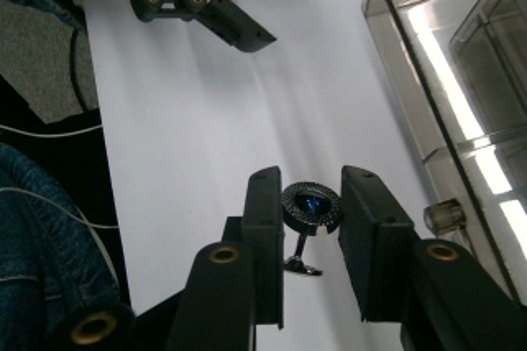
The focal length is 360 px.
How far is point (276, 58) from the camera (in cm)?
23.4
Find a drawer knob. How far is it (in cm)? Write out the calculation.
Pixel: (444, 217)
Endpoints: (425, 223), (464, 211)
Apparent size = √((464 − 425)² + (223 − 211)²) = 41 px
Physical size ≈ 1.3 cm
Depth = focal length × physical size / apparent size = 360 × 1.3 / 41 = 11.4 cm
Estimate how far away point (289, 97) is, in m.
0.227
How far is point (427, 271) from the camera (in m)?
0.063
